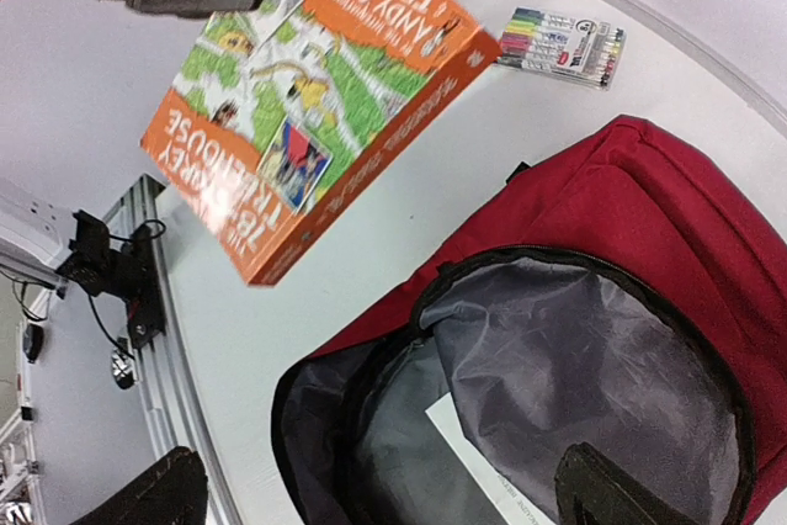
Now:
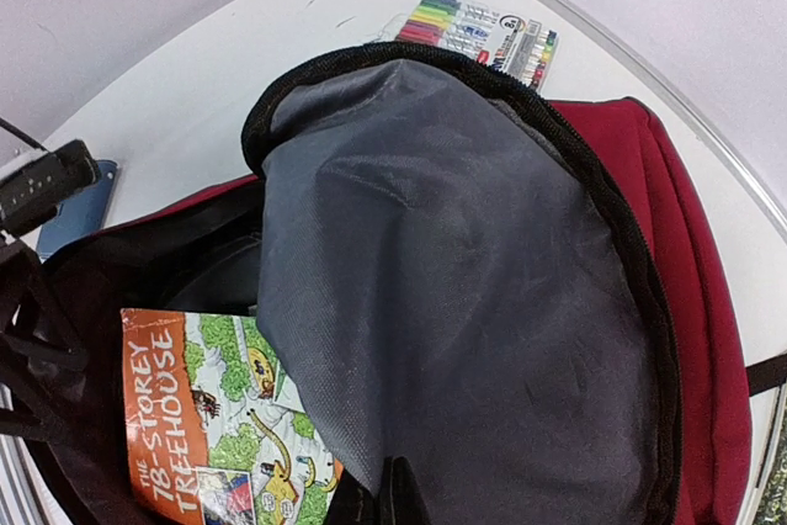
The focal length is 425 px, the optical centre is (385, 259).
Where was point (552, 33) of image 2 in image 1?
[620, 31]
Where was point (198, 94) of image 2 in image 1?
hidden
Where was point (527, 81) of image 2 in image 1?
[600, 74]
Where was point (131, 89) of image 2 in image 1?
hidden
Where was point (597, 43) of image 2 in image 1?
[659, 34]
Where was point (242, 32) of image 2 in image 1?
hidden
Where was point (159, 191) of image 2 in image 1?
hidden
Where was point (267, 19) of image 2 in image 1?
hidden
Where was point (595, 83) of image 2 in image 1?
[657, 69]
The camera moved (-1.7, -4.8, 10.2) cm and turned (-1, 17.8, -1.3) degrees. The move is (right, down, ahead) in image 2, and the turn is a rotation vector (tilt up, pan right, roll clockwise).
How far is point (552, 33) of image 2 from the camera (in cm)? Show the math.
Same point in image 1: (620, 31)
Lens distortion: too large to triangulate
Depth by eye ~ 35.8 cm
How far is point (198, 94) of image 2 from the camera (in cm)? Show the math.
Same point in image 1: hidden, so can't triangulate
Depth by eye ~ 38.8 cm
